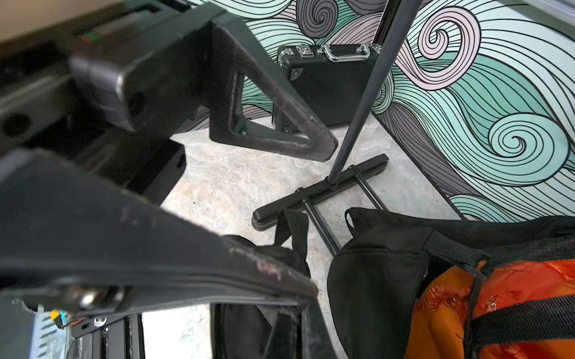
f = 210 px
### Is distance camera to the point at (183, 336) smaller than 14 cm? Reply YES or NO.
NO

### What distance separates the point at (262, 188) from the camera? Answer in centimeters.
51.7 cm

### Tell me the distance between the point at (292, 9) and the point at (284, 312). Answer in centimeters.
60.1 cm

